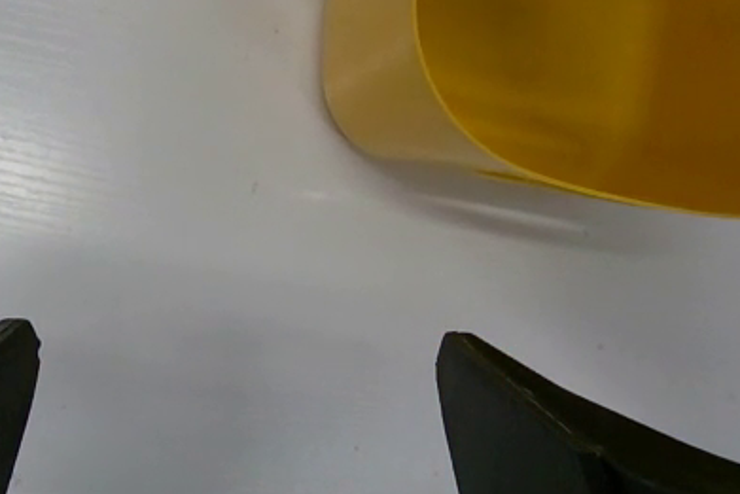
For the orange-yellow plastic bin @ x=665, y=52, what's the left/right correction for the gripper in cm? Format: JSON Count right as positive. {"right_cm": 21.3}
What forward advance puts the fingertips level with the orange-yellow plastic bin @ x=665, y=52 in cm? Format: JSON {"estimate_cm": 24.7}
